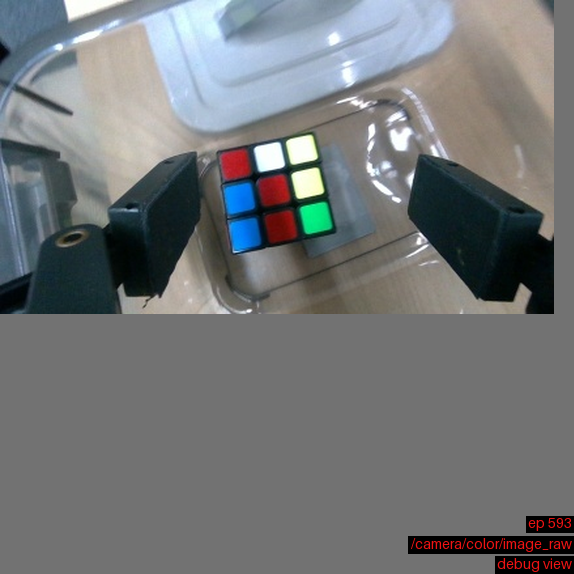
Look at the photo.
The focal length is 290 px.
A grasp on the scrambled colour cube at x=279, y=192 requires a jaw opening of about 0.05 meters.
